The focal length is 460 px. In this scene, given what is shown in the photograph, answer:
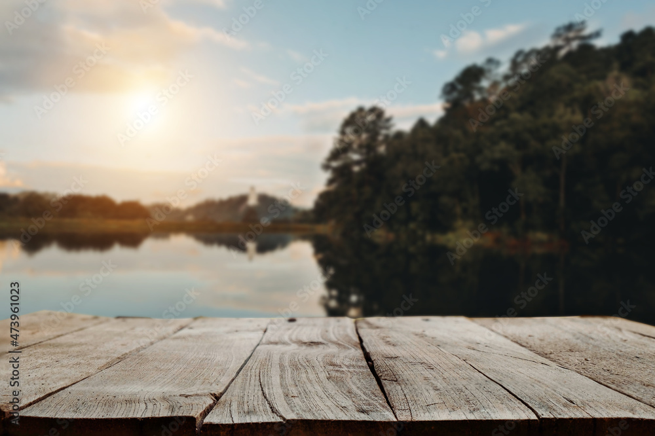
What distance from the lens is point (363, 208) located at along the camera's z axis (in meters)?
38.9

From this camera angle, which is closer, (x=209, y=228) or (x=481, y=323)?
(x=481, y=323)

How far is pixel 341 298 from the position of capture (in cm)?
1844

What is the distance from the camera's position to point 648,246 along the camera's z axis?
1133 inches

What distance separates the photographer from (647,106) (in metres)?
28.0

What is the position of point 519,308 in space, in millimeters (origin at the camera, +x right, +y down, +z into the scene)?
(6268, 2968, 15000)

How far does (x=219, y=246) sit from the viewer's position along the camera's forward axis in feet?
145

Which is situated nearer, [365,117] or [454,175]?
[454,175]

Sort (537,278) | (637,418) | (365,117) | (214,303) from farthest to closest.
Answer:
(365,117) → (537,278) → (214,303) → (637,418)

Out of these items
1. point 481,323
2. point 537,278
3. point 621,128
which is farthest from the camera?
point 621,128

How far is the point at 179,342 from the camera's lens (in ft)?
4.99

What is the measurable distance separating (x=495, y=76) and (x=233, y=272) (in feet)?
99.2

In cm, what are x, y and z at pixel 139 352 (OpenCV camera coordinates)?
(-57, 41, 138)

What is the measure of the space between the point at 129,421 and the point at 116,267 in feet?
95.3

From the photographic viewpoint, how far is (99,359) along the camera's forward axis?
4.25 feet

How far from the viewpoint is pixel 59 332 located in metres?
1.71

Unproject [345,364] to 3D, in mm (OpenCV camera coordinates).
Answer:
(49, 398, 1240)

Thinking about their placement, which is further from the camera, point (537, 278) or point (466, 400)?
point (537, 278)

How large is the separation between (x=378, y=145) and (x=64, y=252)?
86.2 feet

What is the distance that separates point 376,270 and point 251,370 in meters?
25.0

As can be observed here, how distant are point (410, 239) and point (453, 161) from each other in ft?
24.0

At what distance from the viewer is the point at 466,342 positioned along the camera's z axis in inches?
59.9

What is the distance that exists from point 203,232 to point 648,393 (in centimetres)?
3803
